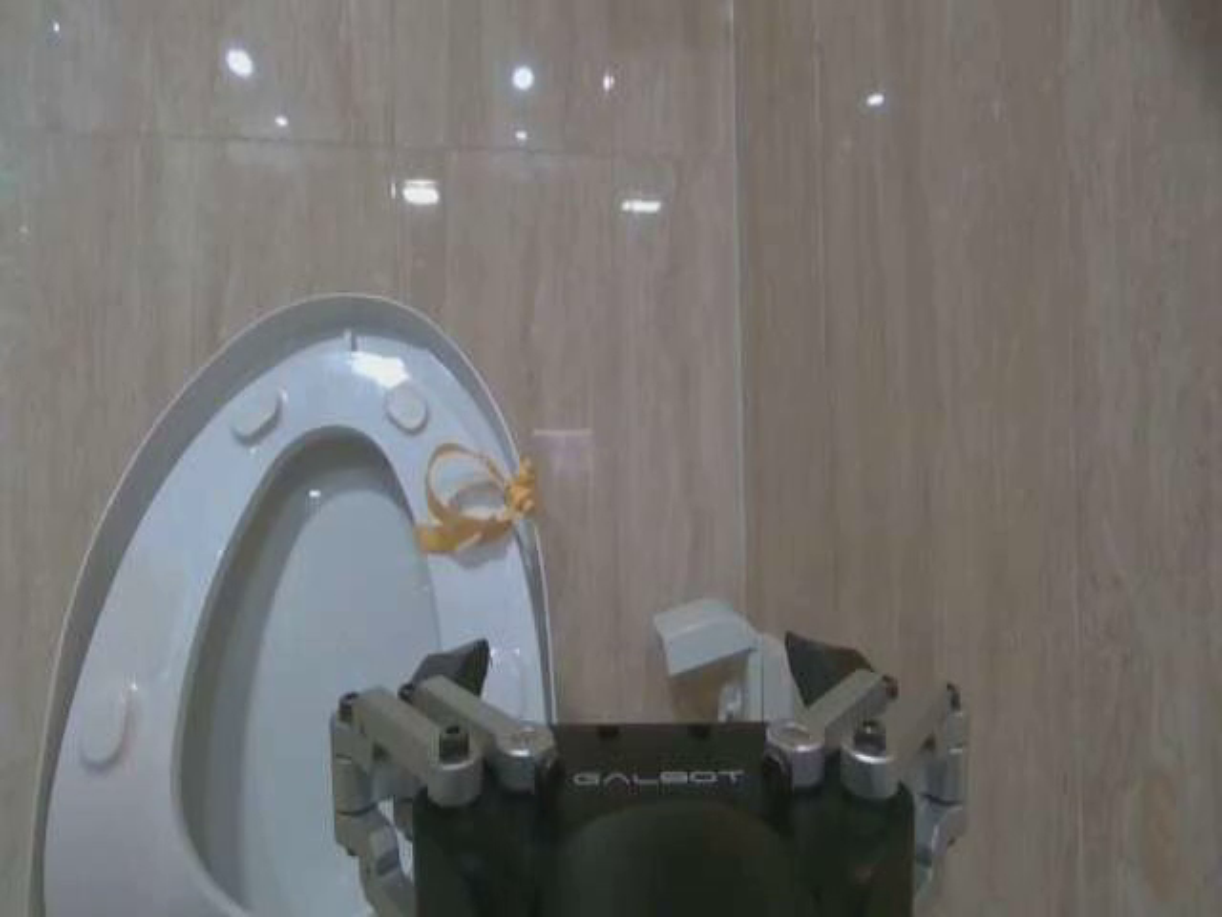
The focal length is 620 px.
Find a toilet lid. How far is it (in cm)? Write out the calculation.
Position in the image: (256, 583)
Opposite edges: (71, 606), (545, 606)
Size in pixels = 545 - 71 = 474 px
Actual size: about 36.9 cm
Distance from the camera = focal length * actual size / size in pixels = 620 * 36.9 / 474 = 48.3 cm
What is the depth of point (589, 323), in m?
0.870
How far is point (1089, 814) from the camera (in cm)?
37.5
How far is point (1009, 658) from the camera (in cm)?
43.8
